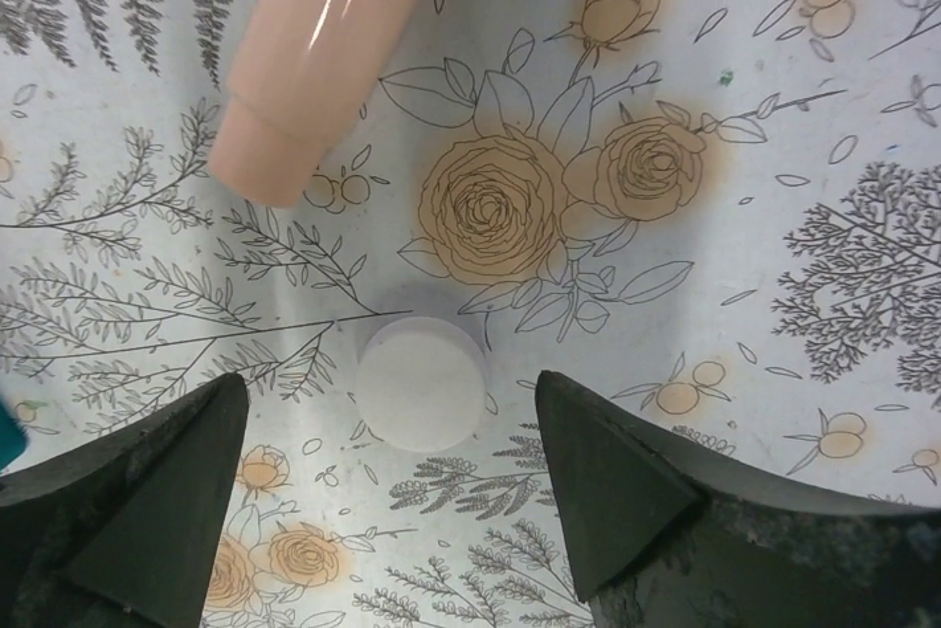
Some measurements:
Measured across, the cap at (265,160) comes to 2.4 cm.
